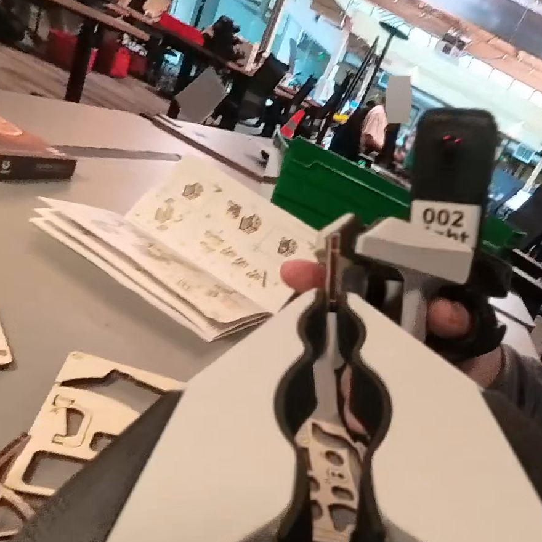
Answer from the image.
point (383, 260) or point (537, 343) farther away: Point (537, 343).
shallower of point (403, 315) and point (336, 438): Point (403, 315).
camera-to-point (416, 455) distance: 7.5 cm.
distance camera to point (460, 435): 7.9 cm.
